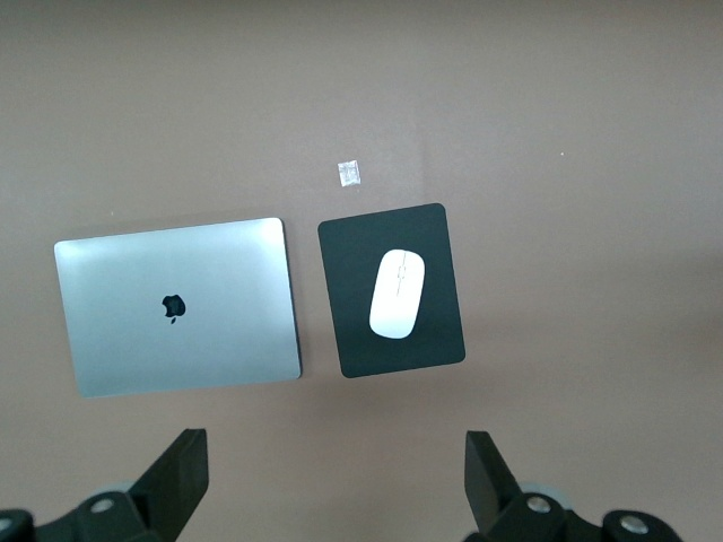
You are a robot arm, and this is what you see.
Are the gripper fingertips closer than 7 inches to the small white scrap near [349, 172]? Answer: No.
